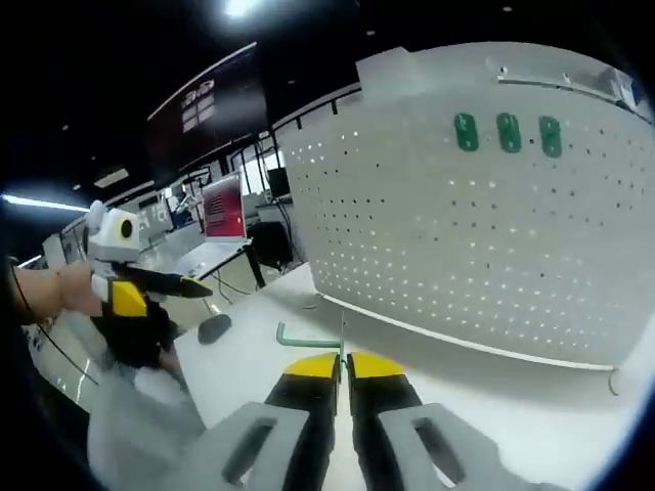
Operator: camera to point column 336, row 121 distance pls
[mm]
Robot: around 290 millimetres
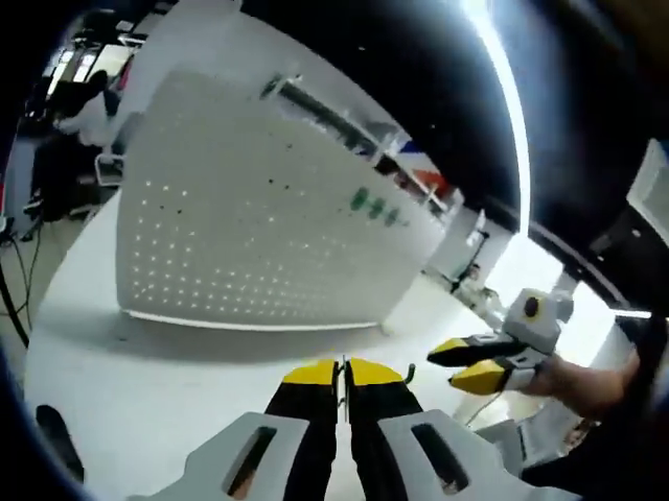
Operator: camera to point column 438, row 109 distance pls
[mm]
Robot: around 2374 millimetres
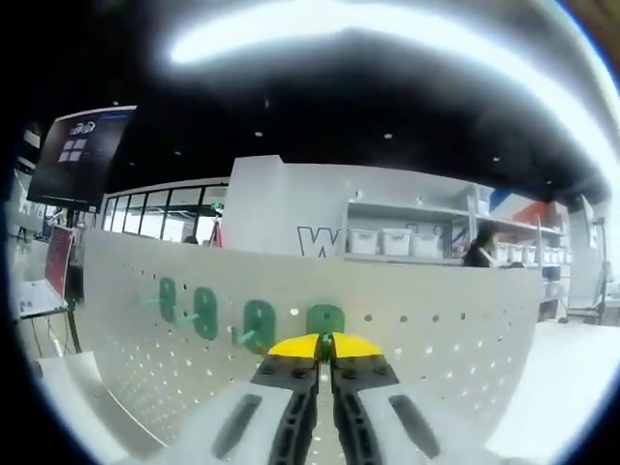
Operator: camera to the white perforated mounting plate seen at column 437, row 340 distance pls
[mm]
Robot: around 121 millimetres
